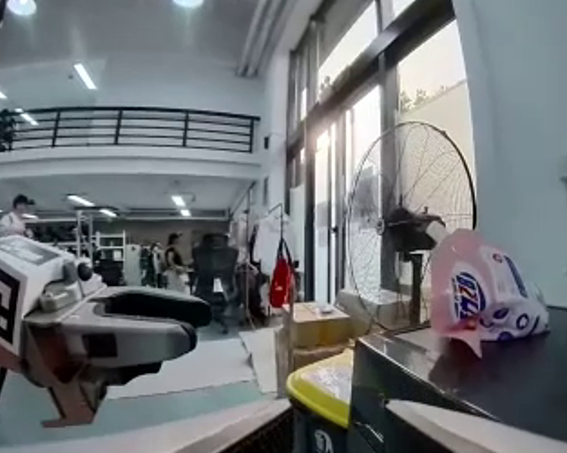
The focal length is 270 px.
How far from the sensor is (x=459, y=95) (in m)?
1.309

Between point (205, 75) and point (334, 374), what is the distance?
5.651 meters

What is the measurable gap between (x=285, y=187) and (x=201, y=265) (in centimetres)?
184.3

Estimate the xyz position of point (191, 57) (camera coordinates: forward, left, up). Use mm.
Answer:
(4911, 1823, 3233)

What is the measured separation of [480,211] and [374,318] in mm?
690

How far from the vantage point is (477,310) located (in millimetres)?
255

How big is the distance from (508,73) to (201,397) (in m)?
2.260

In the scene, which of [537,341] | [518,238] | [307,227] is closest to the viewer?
[537,341]

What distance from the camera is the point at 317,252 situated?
309.2cm

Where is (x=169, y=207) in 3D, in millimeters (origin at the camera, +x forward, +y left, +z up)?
(6009, 2514, 449)

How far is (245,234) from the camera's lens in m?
3.753

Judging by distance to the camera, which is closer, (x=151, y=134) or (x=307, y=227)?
(x=307, y=227)

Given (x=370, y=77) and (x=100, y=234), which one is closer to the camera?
(x=370, y=77)

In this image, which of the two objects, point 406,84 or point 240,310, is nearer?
point 406,84

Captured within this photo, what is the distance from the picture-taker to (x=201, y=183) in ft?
17.076

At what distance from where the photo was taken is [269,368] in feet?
6.254

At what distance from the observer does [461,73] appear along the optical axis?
129.0cm

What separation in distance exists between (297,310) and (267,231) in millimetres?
1968

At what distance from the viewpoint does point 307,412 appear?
0.681m

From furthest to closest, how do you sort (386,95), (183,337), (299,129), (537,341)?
1. (299,129)
2. (386,95)
3. (537,341)
4. (183,337)

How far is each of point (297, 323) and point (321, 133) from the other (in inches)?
98.45

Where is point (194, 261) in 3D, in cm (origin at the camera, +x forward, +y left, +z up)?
(295.0, 97.0, -36.8)

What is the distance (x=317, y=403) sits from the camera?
2.165 ft
